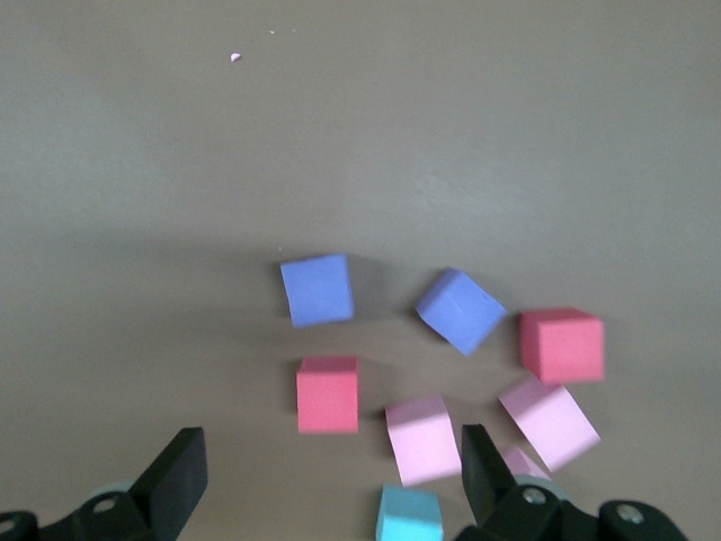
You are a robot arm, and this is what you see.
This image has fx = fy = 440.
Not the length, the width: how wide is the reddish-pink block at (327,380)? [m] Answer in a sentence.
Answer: The reddish-pink block at (327,380) is roughly 0.058 metres across.
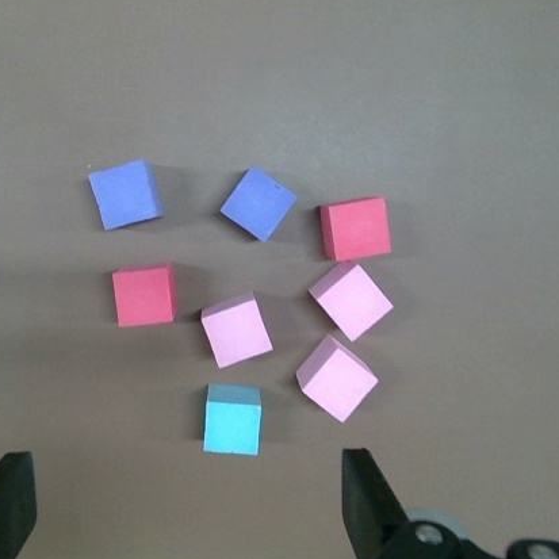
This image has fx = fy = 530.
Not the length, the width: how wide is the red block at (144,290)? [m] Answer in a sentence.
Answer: The red block at (144,290) is roughly 0.064 metres across.
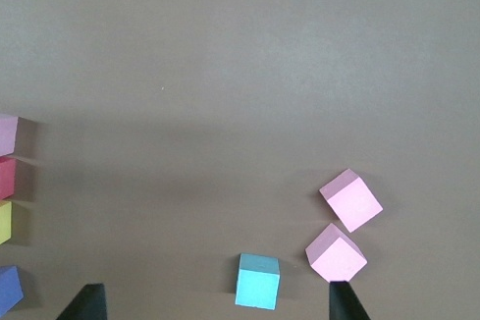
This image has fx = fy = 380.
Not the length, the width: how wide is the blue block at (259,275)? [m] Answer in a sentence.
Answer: The blue block at (259,275) is roughly 0.062 metres across.
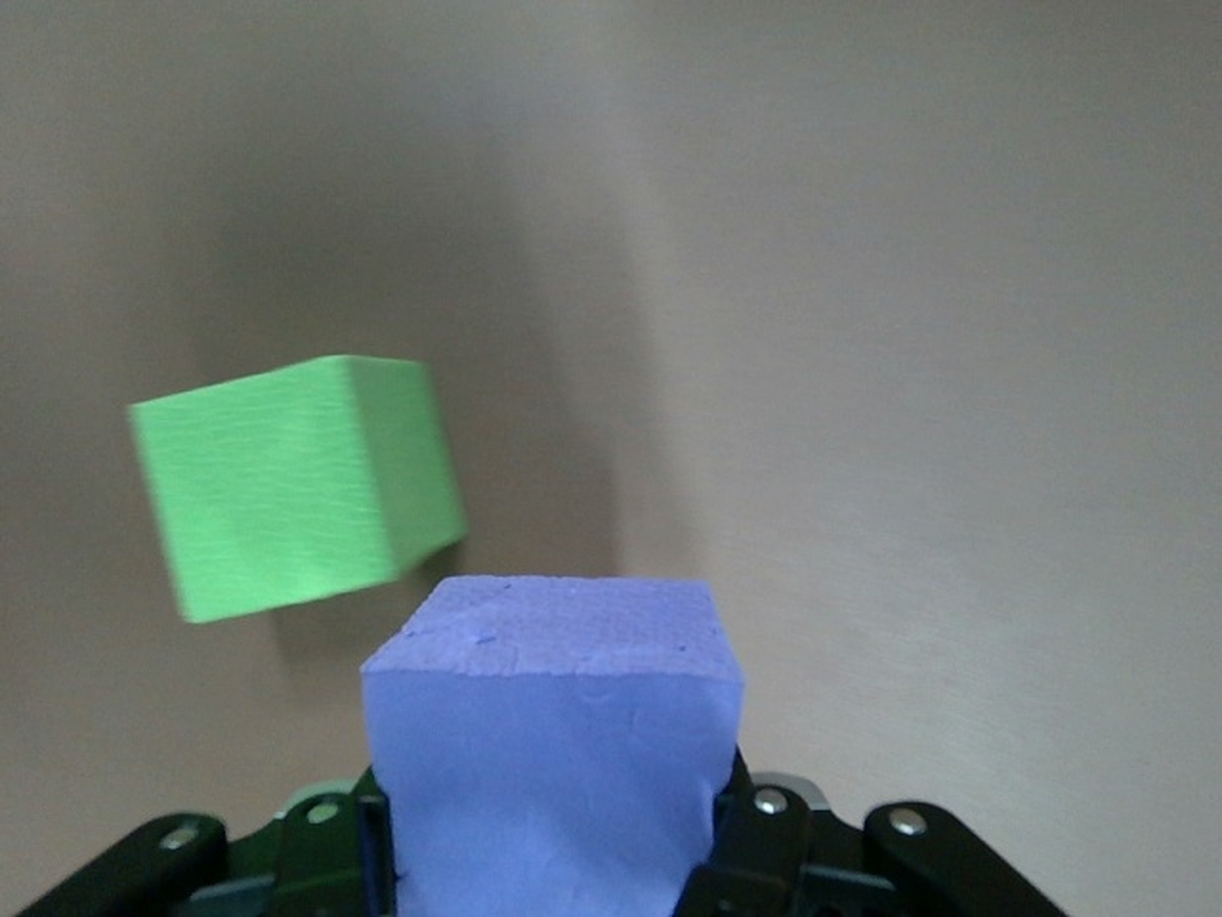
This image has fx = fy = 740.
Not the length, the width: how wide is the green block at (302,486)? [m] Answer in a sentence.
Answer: The green block at (302,486) is roughly 0.060 metres across.
